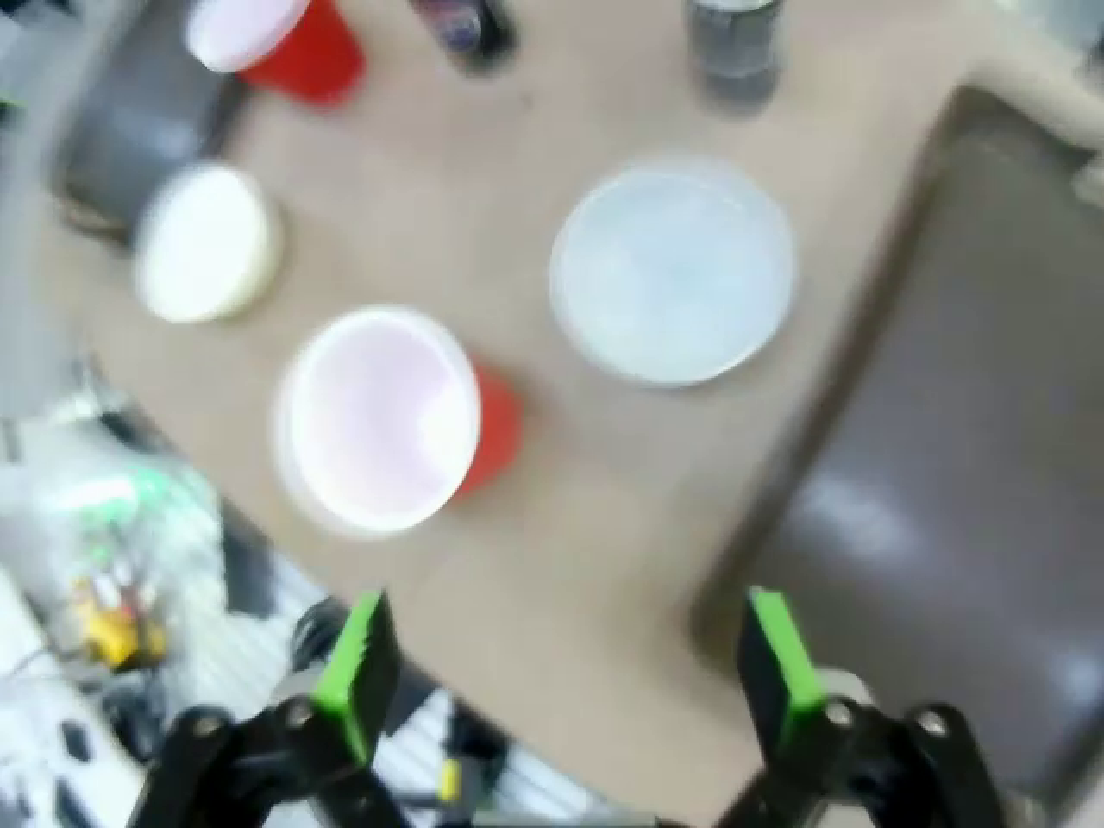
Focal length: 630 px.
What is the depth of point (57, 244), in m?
0.50
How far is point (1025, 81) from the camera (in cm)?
28.0
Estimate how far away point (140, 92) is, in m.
0.46
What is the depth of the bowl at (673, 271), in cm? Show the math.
Real span ≈ 11.6 cm
Edges: (673, 163), (673, 387)
Span in the image = 387 − 163 = 224 px
Distance from the camera = focal length × real span / span in the image = 630 × 11.6 / 224 = 32.6 cm
